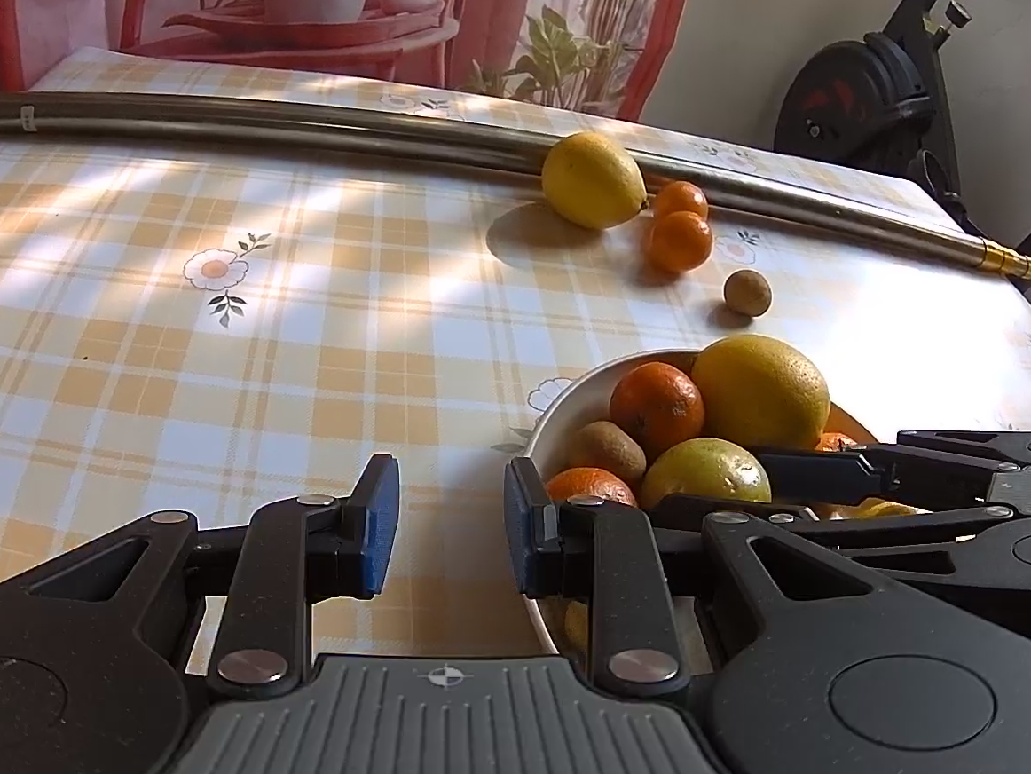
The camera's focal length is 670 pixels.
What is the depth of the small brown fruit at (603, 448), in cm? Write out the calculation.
Real size: about 2.9 cm
Endpoints: (572, 438), (646, 463)
Size in the image = sqrt((646 - 572)^2 + (463 - 438)^2) = 78 px
Distance from the camera = focal length * real size / size in the image = 670 * 2.9 / 78 = 24.9 cm
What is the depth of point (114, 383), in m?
0.24
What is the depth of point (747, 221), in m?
0.45
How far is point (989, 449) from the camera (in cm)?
17.1
